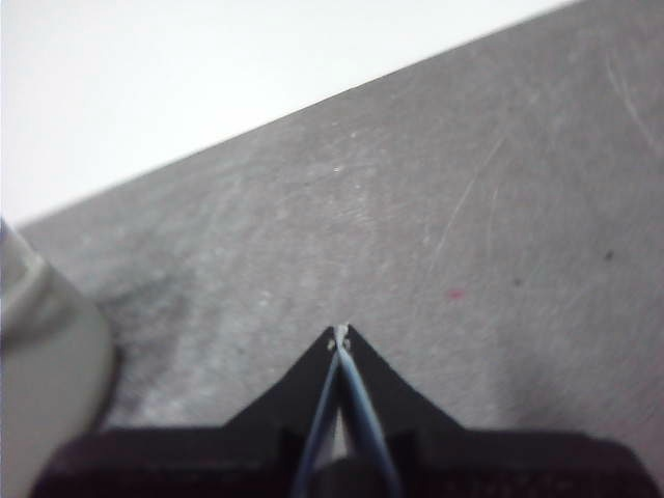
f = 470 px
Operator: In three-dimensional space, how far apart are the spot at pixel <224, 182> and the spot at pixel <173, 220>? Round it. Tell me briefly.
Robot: roughly 3 in
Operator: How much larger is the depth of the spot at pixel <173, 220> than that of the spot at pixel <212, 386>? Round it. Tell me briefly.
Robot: by 11 in
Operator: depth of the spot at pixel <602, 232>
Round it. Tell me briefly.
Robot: Close to 11 in.
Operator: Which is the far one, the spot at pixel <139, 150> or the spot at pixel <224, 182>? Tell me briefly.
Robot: The spot at pixel <139, 150>.
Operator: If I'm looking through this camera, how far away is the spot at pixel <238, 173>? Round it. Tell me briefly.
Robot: 25 in from the camera.
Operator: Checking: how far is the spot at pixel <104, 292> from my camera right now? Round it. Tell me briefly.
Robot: 20 in.
